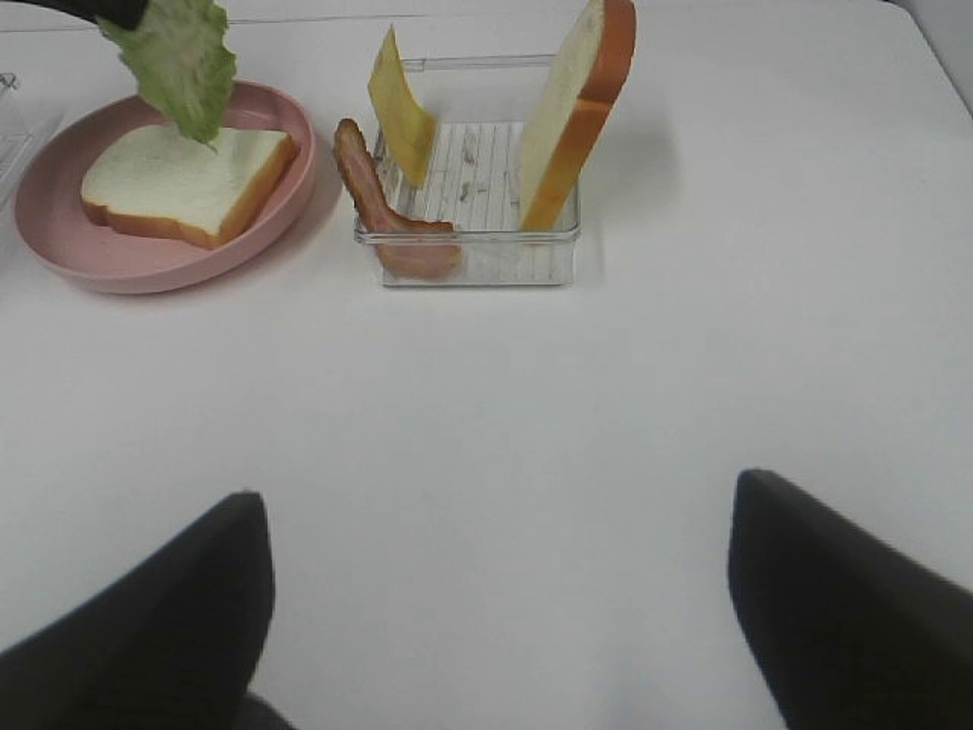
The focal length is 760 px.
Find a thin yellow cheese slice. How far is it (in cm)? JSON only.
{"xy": [406, 125], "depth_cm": 53.8}
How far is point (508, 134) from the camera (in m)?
0.574
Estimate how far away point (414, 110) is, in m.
0.553
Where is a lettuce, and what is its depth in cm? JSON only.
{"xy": [177, 57], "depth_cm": 47.9}
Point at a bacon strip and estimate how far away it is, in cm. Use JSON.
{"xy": [414, 262], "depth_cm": 46.1}
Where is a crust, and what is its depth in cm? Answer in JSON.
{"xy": [610, 72], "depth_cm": 40.8}
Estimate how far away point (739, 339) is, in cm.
43.6
